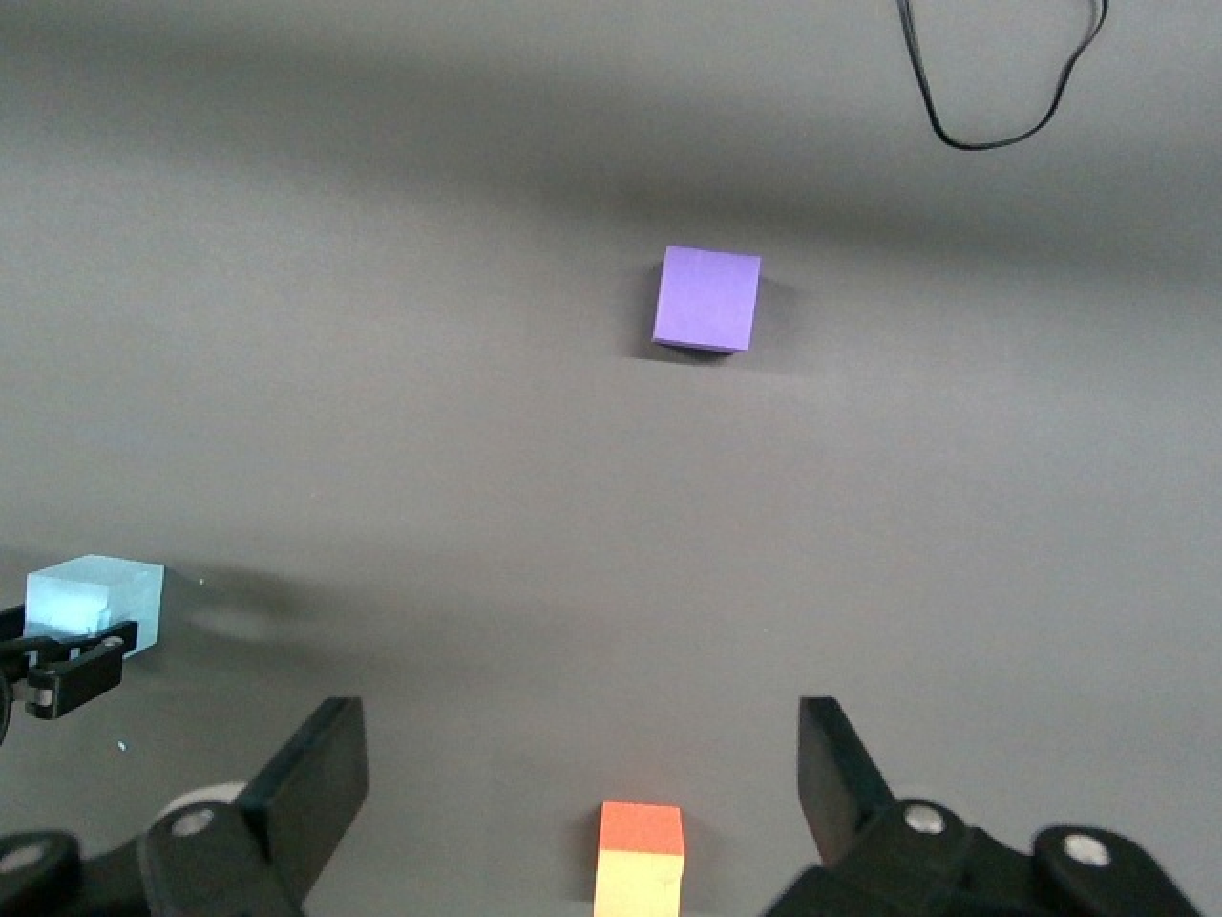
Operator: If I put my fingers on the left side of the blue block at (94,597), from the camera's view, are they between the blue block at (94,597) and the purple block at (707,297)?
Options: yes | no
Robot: no
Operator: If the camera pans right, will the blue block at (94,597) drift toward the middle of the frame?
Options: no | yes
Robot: no
